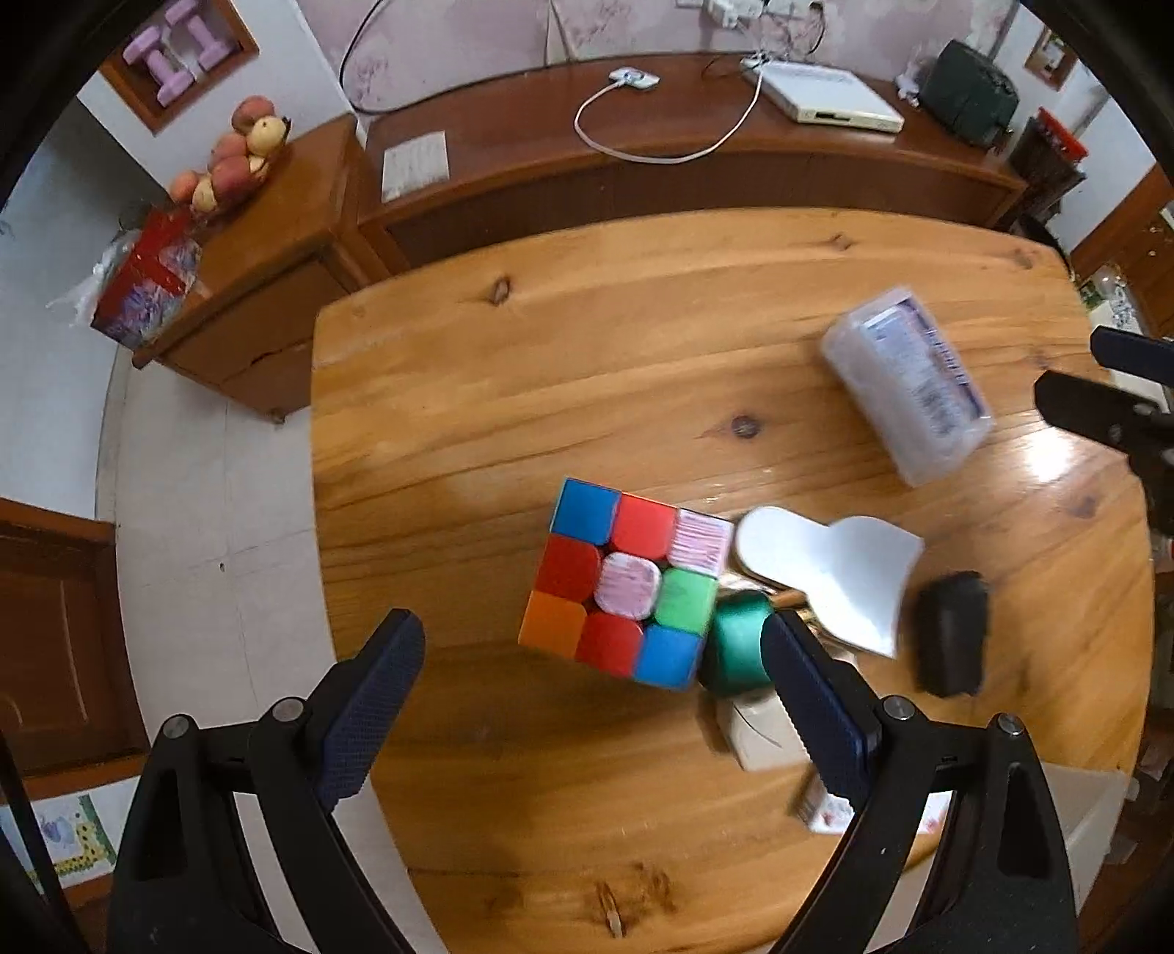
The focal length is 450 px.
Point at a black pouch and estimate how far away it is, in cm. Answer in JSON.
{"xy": [950, 630], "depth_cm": 14.7}
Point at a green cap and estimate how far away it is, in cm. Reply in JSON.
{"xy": [737, 649], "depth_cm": 14.1}
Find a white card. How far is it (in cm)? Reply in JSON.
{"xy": [837, 579], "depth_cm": 15.8}
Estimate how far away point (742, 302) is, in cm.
20.4
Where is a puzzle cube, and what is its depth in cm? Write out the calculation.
Position in the image: (628, 579)
Endpoints: (541, 561), (712, 609)
Apparent size = sqrt((712 - 541)^2 + (609 - 561)^2) = 178 px
Physical size ≈ 5.3 cm
Distance = focal length * physical size / apparent size = 450 * 5.3 / 178 = 13.4 cm
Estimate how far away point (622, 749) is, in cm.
17.0
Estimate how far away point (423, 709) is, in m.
0.18
